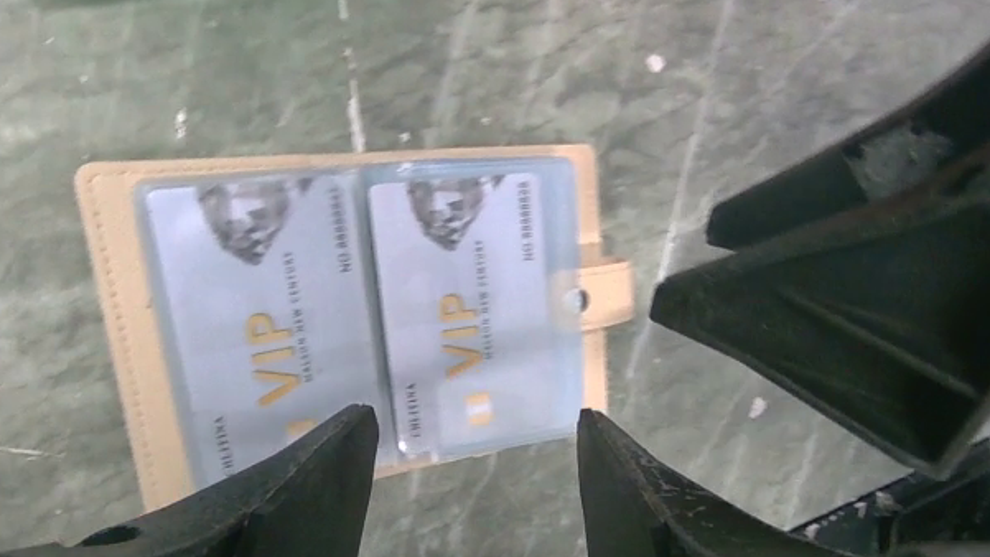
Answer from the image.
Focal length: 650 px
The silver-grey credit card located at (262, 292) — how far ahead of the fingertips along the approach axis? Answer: 5.2 cm
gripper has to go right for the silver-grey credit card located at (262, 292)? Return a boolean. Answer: false
